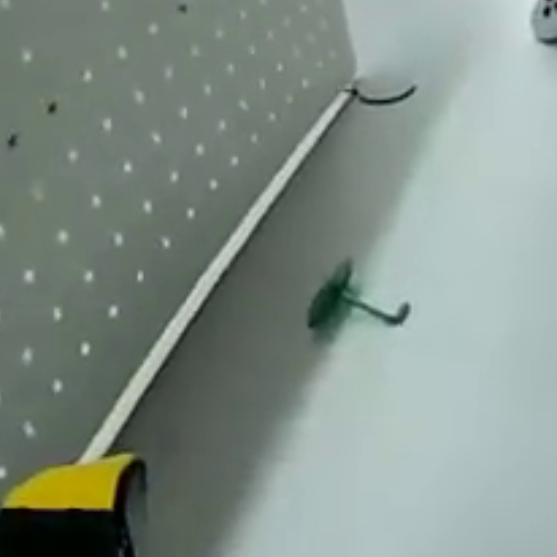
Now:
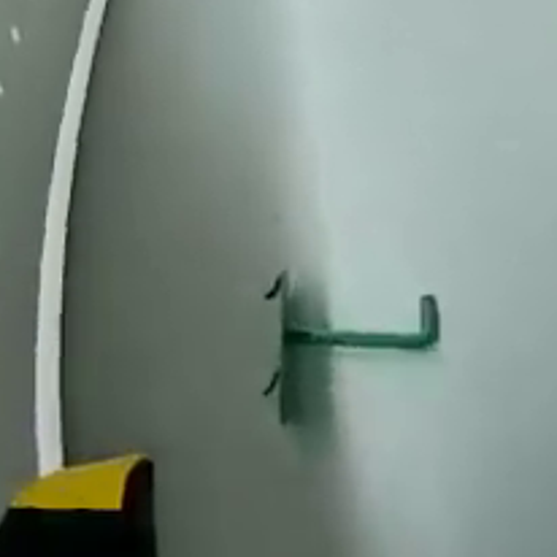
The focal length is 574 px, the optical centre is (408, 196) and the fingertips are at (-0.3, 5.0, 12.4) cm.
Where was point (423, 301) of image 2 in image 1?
[404, 303]
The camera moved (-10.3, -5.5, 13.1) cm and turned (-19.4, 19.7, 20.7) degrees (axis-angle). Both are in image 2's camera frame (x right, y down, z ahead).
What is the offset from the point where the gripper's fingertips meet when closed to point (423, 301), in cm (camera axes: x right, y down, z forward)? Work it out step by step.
Same point in image 1: (404, 303)
Lens distortion: small
With the camera's turn undone = (404, 303) rotated by (19.4, -19.7, -20.7) degrees = (206, 141)
Shift in x = 206 - 423 = -217 px
Pixels from centre = 206 - 408 = -202 px
Depth = (focal length × move right - pixels from centre × move ahead) / shift = (574 × (-10.3) - (-202) × 13.1) / (-217) = (-5912.2 - (-2646.2)) / (-217) = -3266 / (-217) = 15.1 cm
Right of the camera = (x - centre x) × depth / focal length = (423 - 408) × 15.1 / 574 = 0.4 cm
Down from the camera = (y - centre y) × depth / focal length = (301 - 196) × 15.1 / 574 = 2.8 cm
Offset = (right, down, depth) - fingertips = (0.4, 2.8, 15.1) - (-0.3, 5.0, 12.4) = (0.7, -2.2, 2.7) cm
Between the fingers? no
